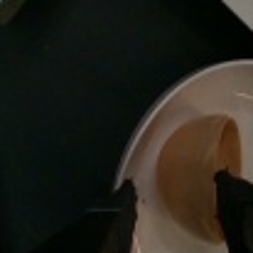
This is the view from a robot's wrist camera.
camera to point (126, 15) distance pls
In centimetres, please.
16.3 centimetres
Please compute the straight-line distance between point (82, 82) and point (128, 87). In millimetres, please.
20 millimetres
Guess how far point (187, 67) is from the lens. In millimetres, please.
167 millimetres
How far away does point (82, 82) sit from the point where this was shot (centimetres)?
16.5 centimetres
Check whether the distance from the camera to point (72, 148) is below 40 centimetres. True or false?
True
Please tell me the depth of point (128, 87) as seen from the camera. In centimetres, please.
16.7 centimetres
